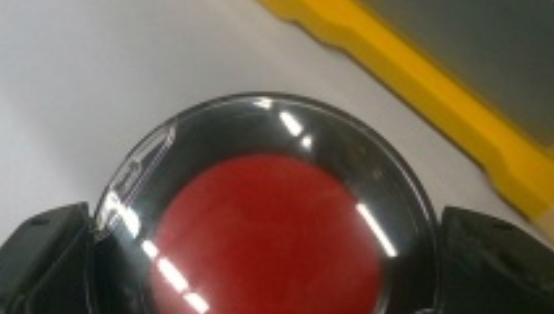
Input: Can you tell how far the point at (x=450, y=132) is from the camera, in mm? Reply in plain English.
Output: Its depth is about 241 mm.
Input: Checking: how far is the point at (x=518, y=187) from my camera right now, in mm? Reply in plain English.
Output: The point at (x=518, y=187) sits about 226 mm away.
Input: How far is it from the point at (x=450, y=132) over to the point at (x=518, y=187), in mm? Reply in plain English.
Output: 33 mm or so.
